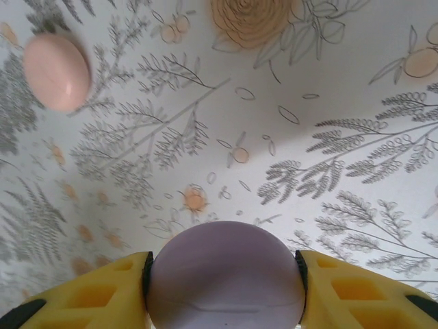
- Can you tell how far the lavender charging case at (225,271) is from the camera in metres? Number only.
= 0.073
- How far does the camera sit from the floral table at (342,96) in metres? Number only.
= 0.119
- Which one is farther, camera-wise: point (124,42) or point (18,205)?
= point (18,205)
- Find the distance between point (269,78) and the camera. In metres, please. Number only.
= 0.130
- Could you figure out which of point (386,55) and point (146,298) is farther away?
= point (386,55)
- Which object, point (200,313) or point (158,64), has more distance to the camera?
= point (158,64)
